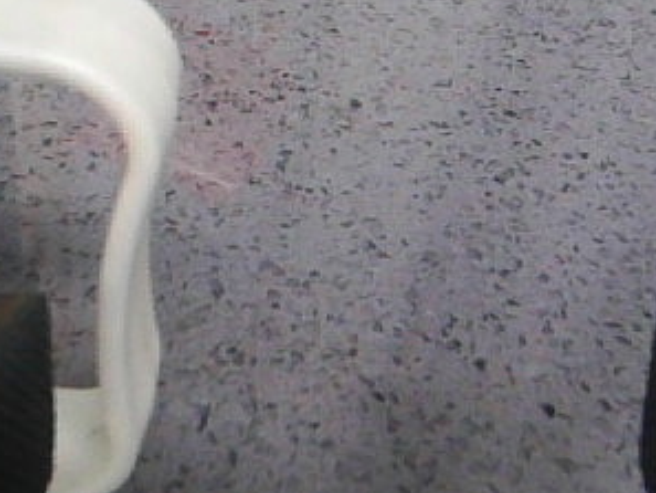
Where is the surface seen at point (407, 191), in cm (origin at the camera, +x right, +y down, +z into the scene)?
(1.7, -1.1, 22.7)

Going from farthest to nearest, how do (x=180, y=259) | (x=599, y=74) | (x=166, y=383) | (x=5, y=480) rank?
(x=599, y=74) → (x=180, y=259) → (x=166, y=383) → (x=5, y=480)

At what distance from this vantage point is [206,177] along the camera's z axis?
0.728 ft

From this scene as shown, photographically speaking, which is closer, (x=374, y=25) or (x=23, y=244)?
(x=23, y=244)

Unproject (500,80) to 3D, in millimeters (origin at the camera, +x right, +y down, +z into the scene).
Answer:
(42, -40, 262)

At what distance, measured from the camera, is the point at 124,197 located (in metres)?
0.114

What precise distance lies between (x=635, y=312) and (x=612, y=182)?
0.039 meters

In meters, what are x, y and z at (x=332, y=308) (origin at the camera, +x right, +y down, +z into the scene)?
(0.001, 0.011, 0.201)

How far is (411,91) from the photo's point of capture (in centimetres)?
25.3

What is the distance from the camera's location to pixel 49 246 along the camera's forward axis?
203 millimetres

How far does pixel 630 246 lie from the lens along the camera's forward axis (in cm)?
22.4

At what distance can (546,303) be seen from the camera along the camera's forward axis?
20.9 cm

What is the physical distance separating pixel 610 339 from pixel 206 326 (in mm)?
74

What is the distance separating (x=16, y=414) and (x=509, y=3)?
0.219 m

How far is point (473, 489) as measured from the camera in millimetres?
178

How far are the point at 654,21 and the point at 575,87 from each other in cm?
4.7

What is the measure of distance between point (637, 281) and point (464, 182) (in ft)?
0.133

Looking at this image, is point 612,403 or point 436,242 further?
point 436,242

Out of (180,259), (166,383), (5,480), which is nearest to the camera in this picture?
(5,480)

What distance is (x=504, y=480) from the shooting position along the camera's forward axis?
0.180m

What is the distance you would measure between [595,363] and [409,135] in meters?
0.068

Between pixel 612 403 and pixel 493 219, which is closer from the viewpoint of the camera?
pixel 612 403

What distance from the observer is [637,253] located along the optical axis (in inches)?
8.76
